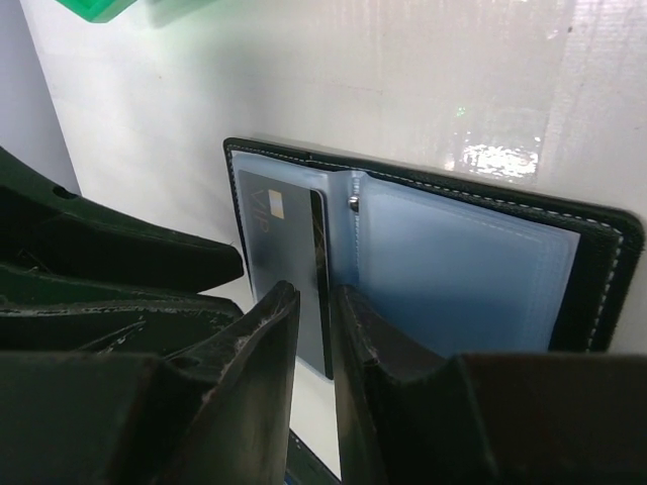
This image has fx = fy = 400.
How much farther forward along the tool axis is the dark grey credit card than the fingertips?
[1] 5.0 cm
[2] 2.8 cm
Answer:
[2] 2.8 cm
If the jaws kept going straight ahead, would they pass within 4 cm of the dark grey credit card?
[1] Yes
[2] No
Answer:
[1] Yes
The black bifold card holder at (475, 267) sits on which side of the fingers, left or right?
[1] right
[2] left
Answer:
[1] right
